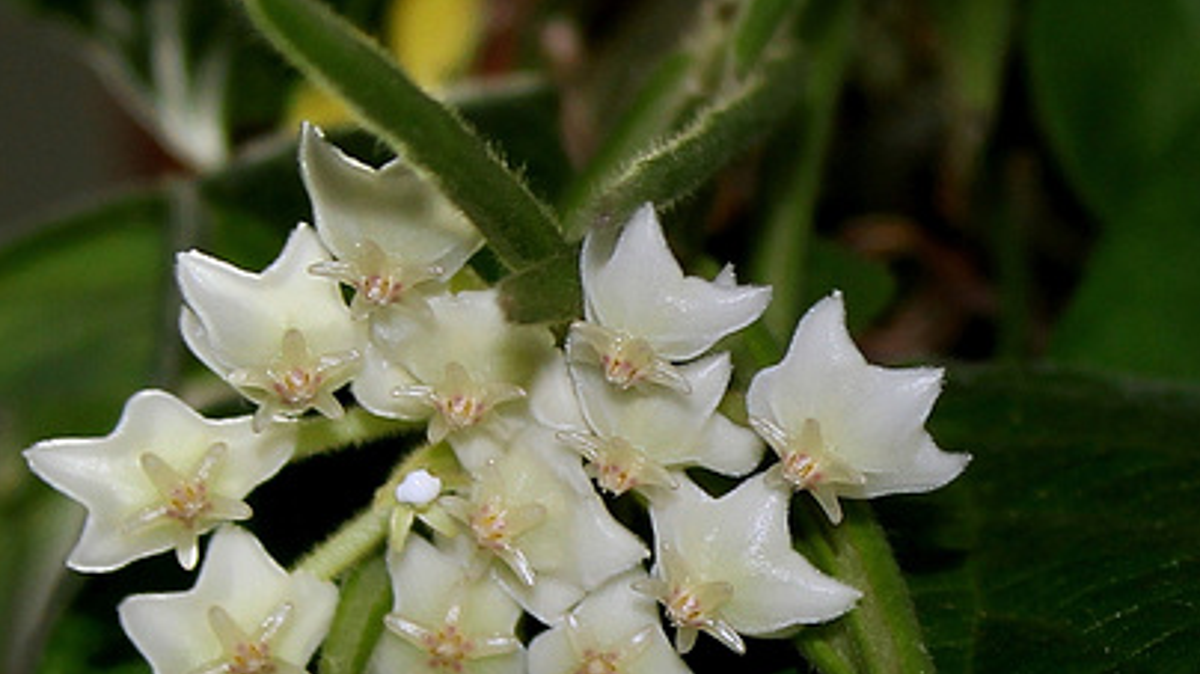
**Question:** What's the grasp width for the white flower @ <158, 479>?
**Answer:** About 0.6 inches

